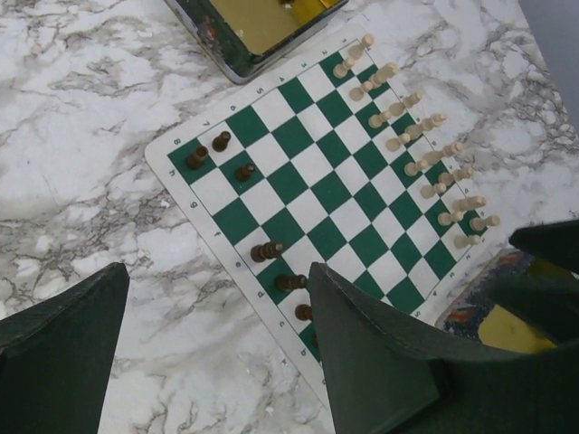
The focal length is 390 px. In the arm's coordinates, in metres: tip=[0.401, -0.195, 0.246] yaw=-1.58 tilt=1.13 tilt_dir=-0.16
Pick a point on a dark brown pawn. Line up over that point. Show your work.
Dark brown pawn: at (196, 158)
Spot straight below the gripper: (149, 297)
Offset right in the image: about 0.036 m
Offset up in the image: about 0.130 m
Image right, in the arm's axes = (cos(yaw), sin(yaw)) = (cos(-1.58), sin(-1.58)) = (-0.009, -1.000)
Image up, in the arm's axes = (-sin(yaw), cos(yaw)) = (1.000, -0.009)
Move = offset right * image right + offset up * image up = 0.036 * (-0.009, -1.000) + 0.130 * (1.000, -0.009) = (0.130, -0.037) m
Target = tip + move = (0.401, -0.195) + (0.130, -0.037) = (0.531, -0.232) m
Distance to move = sqrt(0.130^2 + (-0.037)^2) = 0.135 m
Lined up to begin with (within 0.02 m)? 0.135 >= 0.02, so no
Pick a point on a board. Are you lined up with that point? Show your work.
Board: at (329, 199)
Spot straight below the gripper: (149, 297)
Offset right in the image: about 0.192 m
Offset up in the image: about 0.110 m
Image right, in the arm's axes = (cos(yaw), sin(yaw)) = (cos(-1.58), sin(-1.58)) = (-0.009, -1.000)
Image up, in the arm's axes = (-sin(yaw), cos(yaw)) = (1.000, -0.009)
Move = offset right * image right + offset up * image up = 0.192 * (-0.009, -1.000) + 0.110 * (1.000, -0.009) = (0.108, -0.193) m
Target = tip + move = (0.401, -0.195) + (0.108, -0.193) = (0.509, -0.388) m
Distance to move = sqrt(0.108^2 + (-0.193)^2) = 0.221 m
Lined up (within 0.02 m)? 0.221 >= 0.02, so no
